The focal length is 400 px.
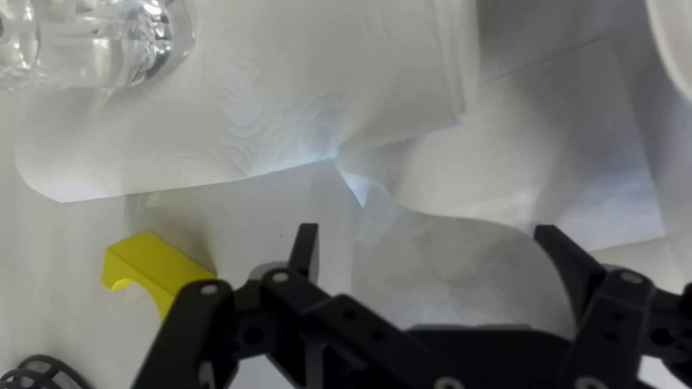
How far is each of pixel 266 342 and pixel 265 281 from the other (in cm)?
1.9

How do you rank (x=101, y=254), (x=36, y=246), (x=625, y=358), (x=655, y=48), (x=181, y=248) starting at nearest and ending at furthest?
(x=625, y=358) → (x=655, y=48) → (x=181, y=248) → (x=101, y=254) → (x=36, y=246)

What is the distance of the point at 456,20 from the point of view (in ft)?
0.453

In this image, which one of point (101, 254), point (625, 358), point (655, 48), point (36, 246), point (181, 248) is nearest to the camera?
point (625, 358)

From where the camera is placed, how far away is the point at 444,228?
0.598 feet

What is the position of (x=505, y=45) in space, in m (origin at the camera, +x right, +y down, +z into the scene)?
(0.061, -0.059, 0.154)

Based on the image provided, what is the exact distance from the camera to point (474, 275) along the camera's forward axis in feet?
0.598

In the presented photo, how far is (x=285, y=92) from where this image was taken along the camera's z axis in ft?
0.585

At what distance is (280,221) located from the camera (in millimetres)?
218

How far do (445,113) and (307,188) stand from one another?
0.292 ft

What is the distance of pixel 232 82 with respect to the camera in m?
0.197

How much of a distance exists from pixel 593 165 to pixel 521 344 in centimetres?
9.4

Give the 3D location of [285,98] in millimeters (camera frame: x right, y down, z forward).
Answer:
(-29, -44, 179)

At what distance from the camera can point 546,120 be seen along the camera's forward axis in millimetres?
155

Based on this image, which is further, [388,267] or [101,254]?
[101,254]

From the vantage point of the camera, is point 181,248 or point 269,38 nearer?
point 269,38

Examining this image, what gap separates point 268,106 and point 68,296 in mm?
262

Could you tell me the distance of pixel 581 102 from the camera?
5.86 inches

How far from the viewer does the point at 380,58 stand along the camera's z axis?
0.488ft

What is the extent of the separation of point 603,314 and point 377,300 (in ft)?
0.413

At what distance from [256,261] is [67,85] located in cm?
12.9

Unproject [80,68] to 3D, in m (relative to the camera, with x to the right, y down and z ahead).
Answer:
(-0.127, -0.060, 0.188)
